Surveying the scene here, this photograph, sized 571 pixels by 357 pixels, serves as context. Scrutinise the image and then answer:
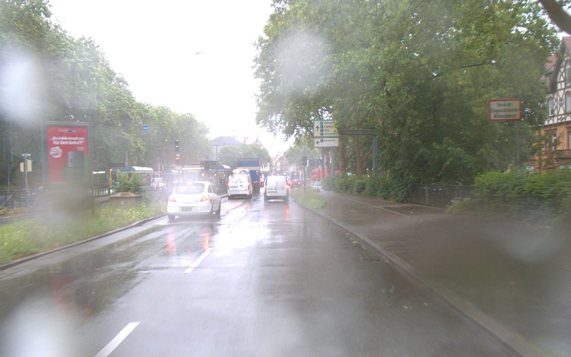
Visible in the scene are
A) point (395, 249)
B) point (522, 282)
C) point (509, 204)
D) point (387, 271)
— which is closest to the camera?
point (522, 282)

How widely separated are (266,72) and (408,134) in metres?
21.3

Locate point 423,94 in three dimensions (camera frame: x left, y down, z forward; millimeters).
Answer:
(-7144, -4123, 25521)

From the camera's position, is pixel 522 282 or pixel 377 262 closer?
pixel 522 282

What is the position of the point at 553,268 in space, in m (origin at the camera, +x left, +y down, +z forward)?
(-4.19, 1.34, 7.68)

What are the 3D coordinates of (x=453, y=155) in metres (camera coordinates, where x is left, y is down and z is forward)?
(-7.69, -0.98, 22.56)

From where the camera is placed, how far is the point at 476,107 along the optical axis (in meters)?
22.7

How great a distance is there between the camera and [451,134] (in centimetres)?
2444

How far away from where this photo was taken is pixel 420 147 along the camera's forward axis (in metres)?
24.0

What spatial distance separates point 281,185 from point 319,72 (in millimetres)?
11269

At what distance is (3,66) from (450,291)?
144ft

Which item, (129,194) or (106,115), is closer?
(129,194)

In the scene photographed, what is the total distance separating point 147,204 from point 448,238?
15.3 m

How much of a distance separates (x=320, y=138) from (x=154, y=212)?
18225mm

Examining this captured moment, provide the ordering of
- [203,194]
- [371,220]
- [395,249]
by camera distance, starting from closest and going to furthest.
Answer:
[395,249], [371,220], [203,194]

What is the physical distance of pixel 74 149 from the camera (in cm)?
1541

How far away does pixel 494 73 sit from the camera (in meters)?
28.1

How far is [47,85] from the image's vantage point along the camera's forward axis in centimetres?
4314

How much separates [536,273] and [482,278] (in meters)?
0.85

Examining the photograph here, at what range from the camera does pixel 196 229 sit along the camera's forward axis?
18448 mm

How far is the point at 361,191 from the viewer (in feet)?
130

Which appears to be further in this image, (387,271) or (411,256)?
(411,256)

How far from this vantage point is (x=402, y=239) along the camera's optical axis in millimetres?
11918
